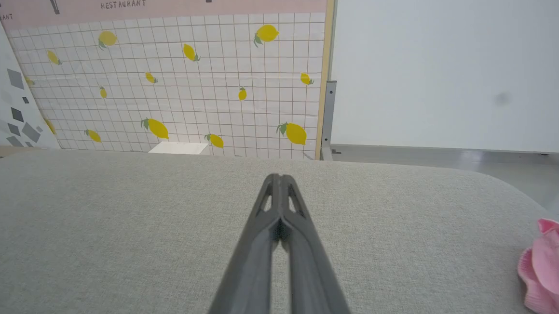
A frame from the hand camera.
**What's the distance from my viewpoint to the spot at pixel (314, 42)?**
About 79 cm

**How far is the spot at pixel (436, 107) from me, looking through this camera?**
About 101 cm

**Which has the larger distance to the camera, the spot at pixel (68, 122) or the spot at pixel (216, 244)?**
The spot at pixel (68, 122)

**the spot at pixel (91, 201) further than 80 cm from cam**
No

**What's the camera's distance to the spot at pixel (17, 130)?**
About 111 cm

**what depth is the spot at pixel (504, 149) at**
About 106 cm

